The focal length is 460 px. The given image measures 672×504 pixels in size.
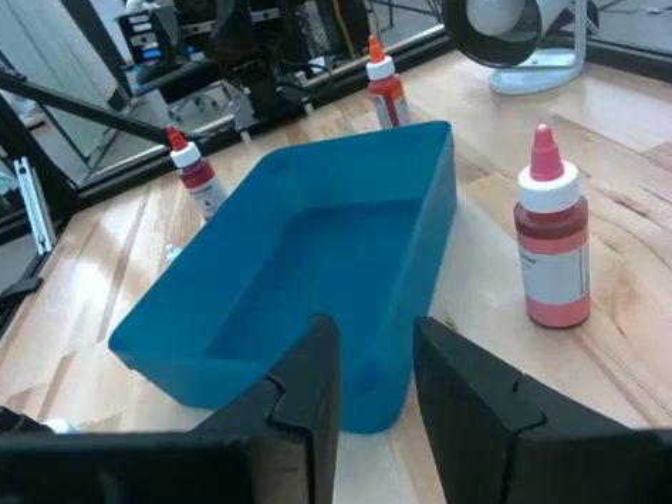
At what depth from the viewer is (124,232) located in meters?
0.60

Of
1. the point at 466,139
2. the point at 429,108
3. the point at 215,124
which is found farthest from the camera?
the point at 215,124

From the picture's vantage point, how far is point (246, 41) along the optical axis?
520 mm

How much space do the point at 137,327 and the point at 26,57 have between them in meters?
4.74

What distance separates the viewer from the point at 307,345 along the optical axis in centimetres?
8.8

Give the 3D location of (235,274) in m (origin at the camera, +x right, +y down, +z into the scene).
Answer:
(-0.087, 0.020, 0.395)

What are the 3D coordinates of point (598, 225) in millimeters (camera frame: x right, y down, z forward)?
(185, -19, 323)

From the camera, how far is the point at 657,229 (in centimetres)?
30.2

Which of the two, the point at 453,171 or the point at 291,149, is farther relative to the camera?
the point at 291,149

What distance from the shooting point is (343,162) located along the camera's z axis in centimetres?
43.6

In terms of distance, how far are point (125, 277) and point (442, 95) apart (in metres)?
0.45

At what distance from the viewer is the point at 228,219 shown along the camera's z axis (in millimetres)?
396

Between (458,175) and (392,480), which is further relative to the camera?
(458,175)

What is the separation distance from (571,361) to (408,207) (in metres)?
0.21

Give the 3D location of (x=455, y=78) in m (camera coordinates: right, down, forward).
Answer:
(0.163, -0.237, 0.631)

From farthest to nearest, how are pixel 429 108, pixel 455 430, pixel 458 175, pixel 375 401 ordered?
1. pixel 429 108
2. pixel 458 175
3. pixel 375 401
4. pixel 455 430

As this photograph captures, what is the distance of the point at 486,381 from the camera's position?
0.236 ft

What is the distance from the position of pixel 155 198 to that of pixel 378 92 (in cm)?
36.9

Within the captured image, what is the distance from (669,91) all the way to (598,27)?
160 mm

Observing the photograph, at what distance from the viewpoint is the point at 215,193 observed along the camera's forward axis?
0.49 metres

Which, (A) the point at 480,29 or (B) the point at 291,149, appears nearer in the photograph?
(B) the point at 291,149

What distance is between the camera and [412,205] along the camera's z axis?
0.42 metres

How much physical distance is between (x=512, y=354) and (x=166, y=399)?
240 mm
